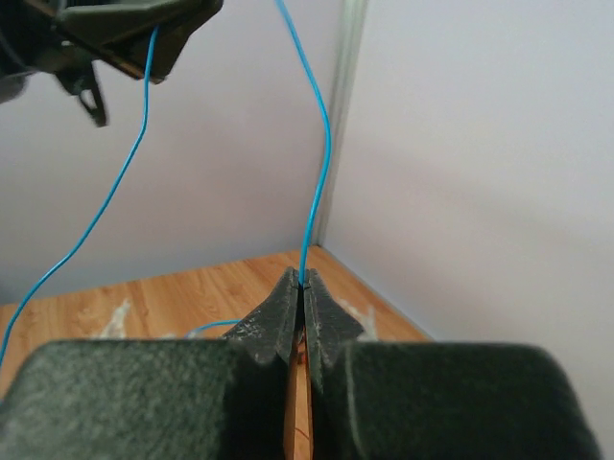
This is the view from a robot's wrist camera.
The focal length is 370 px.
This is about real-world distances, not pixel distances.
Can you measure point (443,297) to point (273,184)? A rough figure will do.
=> 0.44 meters or so.
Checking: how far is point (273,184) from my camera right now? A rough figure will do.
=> Looks like 0.88 meters.
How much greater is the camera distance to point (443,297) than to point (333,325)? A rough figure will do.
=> Point (443,297) is farther by 0.61 meters.
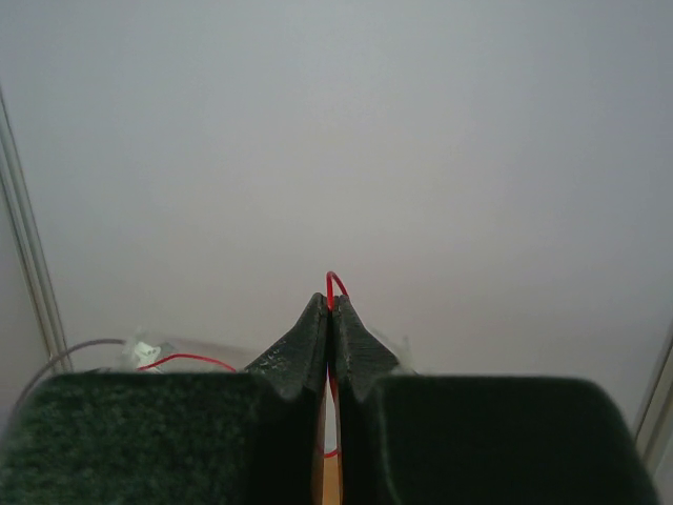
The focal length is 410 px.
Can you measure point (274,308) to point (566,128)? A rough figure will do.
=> 0.55 meters or so.
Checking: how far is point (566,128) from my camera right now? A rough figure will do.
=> Looks like 0.54 meters.
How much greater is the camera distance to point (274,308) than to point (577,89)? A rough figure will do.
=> Point (274,308) is farther by 0.25 meters.
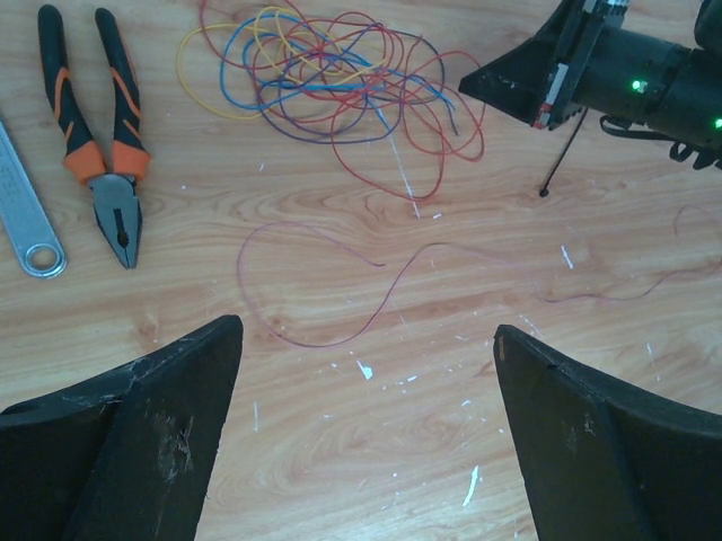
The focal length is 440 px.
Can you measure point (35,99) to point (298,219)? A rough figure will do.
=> 0.21 meters or so.
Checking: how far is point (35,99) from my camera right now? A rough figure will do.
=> Looks like 0.32 meters.
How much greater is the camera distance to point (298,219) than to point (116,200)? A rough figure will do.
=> Point (298,219) is farther by 0.06 meters.
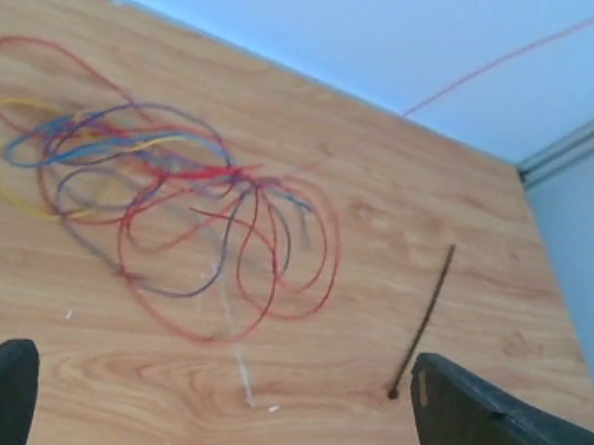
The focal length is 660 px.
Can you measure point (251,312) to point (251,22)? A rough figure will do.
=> 0.31 meters or so.
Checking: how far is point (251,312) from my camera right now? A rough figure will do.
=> Looks like 0.50 meters.
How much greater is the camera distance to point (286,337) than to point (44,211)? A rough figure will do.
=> Point (286,337) is farther by 0.10 meters.
